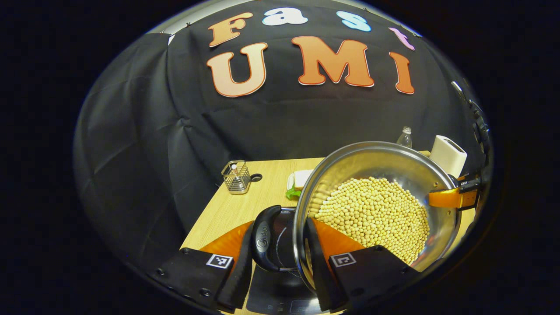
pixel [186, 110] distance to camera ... 56.1 cm
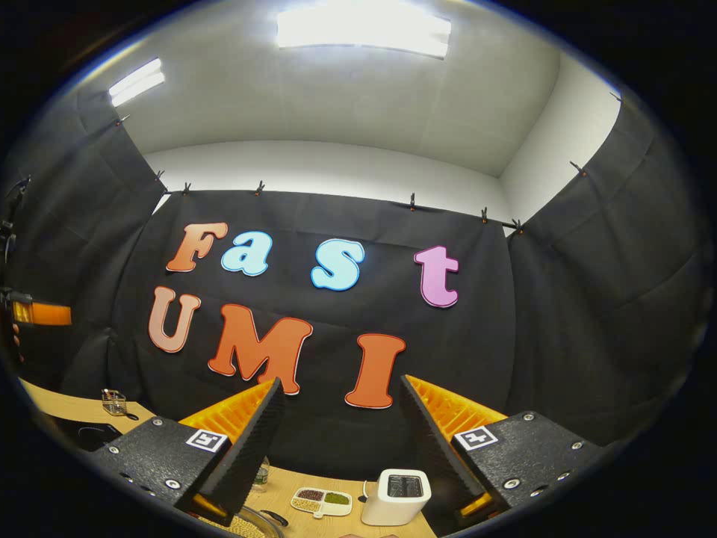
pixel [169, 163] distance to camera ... 201.2 cm
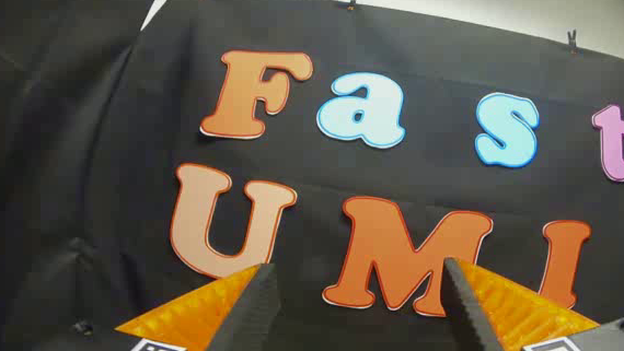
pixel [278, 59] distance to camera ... 84.1 cm
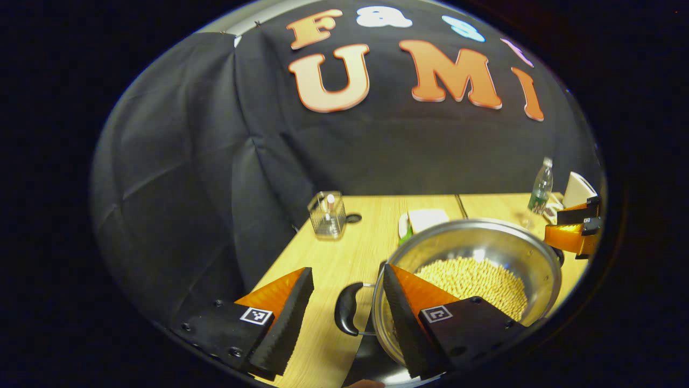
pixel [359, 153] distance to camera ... 50.5 cm
